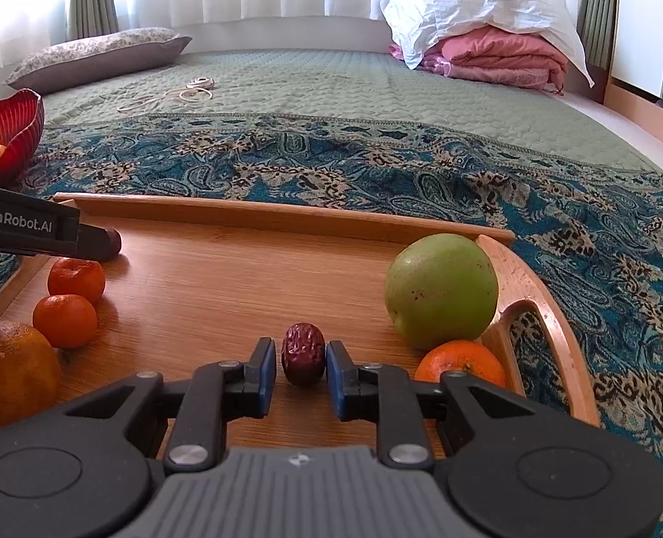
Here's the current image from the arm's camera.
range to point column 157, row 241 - 24.9cm
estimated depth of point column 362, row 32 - 132.9cm
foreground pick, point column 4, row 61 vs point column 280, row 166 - point column 280, row 166
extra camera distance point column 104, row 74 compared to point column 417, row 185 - 64.3cm
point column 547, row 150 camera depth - 51.6cm
